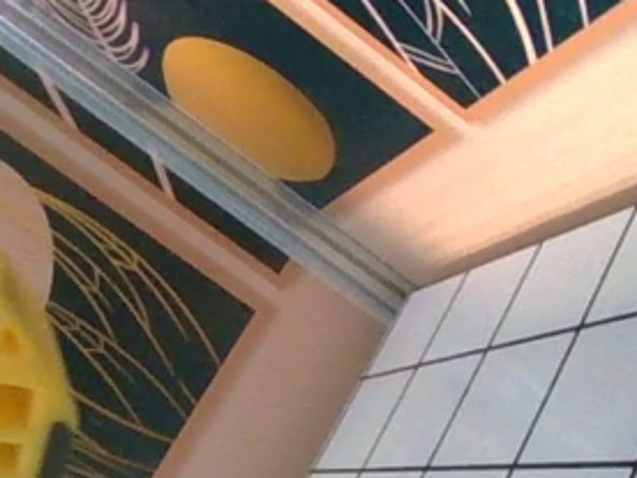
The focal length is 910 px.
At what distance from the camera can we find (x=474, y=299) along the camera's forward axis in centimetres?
74.9

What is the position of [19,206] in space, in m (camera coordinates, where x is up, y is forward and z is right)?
(0.030, 0.823, -0.276)

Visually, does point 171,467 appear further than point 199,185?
No

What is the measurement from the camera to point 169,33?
0.777 metres

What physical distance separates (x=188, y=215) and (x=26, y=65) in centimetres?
20.8

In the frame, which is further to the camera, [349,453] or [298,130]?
[298,130]

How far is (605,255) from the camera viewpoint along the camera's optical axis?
2.017 feet

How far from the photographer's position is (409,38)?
644 mm

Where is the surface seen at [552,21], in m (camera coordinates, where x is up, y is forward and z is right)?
(0.126, 0.572, 0.136)

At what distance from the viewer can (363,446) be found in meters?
0.744

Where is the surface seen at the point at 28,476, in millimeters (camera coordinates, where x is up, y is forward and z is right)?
(-51, 187, -62)

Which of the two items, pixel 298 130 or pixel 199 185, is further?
pixel 199 185

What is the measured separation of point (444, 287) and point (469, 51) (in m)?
0.256

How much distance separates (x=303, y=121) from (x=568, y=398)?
0.351m

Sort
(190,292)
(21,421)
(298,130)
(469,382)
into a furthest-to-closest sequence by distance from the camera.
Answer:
(190,292) > (298,130) > (469,382) > (21,421)

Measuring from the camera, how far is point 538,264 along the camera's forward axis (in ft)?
2.269

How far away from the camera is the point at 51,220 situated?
2.731ft

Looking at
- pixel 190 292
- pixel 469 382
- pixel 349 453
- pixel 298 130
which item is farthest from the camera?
pixel 190 292

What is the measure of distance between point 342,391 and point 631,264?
1.247ft

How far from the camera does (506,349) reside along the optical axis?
645mm

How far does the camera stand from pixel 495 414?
59.8 centimetres

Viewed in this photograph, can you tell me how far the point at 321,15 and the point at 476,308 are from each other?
0.833ft

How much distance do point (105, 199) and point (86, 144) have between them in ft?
0.184
